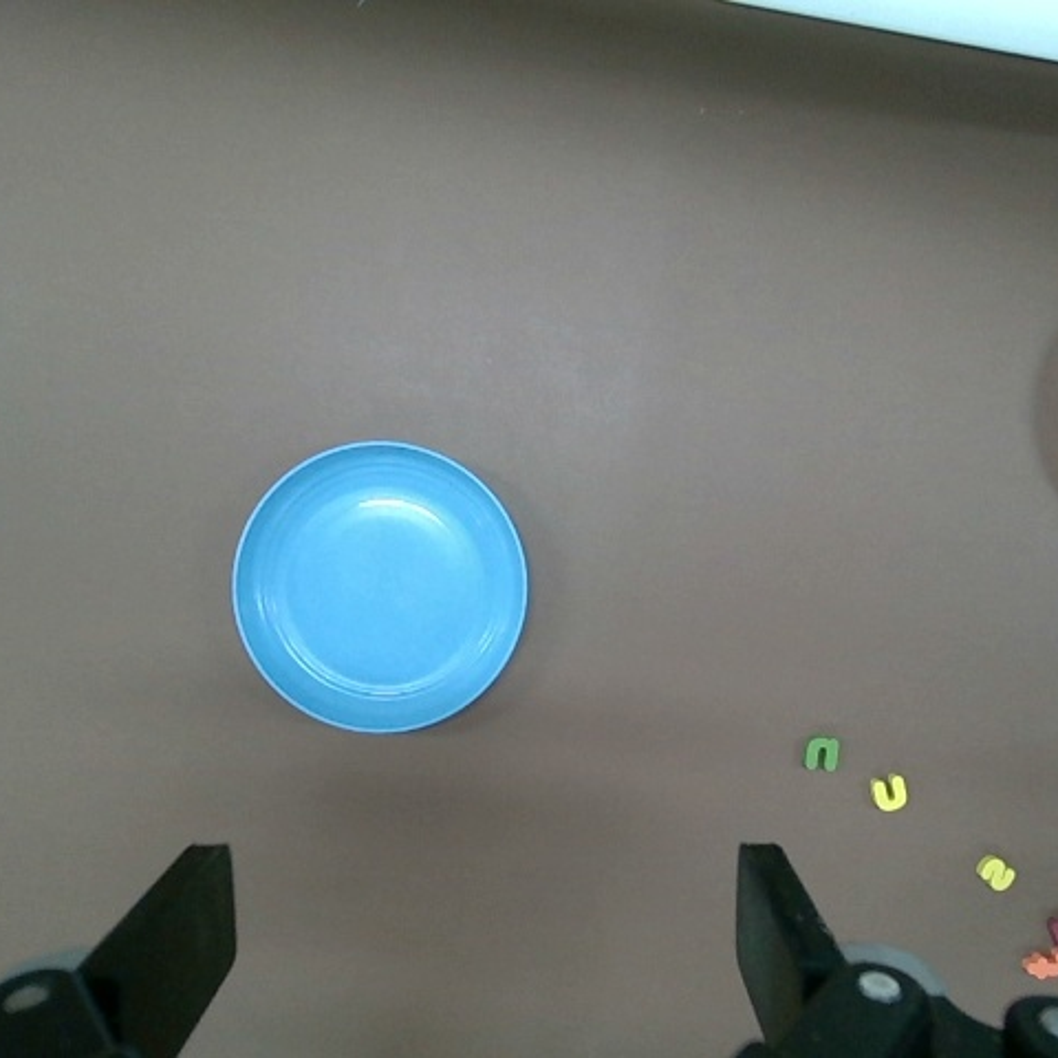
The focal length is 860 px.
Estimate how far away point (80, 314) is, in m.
0.58
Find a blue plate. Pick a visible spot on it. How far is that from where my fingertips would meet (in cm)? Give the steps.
Where the fingertips would meet: at (488, 861), depth ~ 16.4 cm
Blue plate: at (382, 560), depth ~ 59.6 cm
Forward = object depth - fingertip depth = 59.6 - 16.4 = 43.2 cm
Right of the fingertips ~ -10.1 cm
Down from the fingertips ~ -4.7 cm
Distance = sqrt(forward**2 + right**2 + down**2) = sqrt(43.2**2 + (-10.1)**2 + (-4.7)**2) = 44.6 cm
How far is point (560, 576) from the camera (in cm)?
60.8
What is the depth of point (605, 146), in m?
0.59
